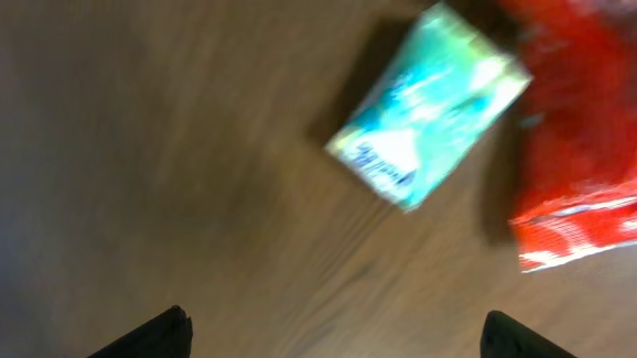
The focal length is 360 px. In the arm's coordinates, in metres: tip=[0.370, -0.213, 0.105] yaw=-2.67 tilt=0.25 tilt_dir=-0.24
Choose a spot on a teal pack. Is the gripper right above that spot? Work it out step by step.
Teal pack: pixel (451, 83)
Where the gripper would land: (372, 207)
Offset right in the picture ≈ 0.033 m
Offset up in the picture ≈ 0.065 m
Picture right, in the arm's axes = (cos(yaw), sin(yaw)) = (cos(-2.67), sin(-2.67)) = (-0.891, -0.454)
Picture up, in the arm's axes = (-sin(yaw), cos(yaw)) = (0.454, -0.891)
Move = offset right * picture right + offset up * picture up = 0.033 * (-0.891, -0.454) + 0.065 * (0.454, -0.891) = (0.000, -0.073) m
New position = tip + move = (0.370, -0.213) + (0.000, -0.073) = (0.370, -0.286) m
Distance to move = sqrt(0.000^2 + (-0.073)^2) = 0.073 m
Lined up (within 0.02 m)? 0.073 >= 0.02, so no
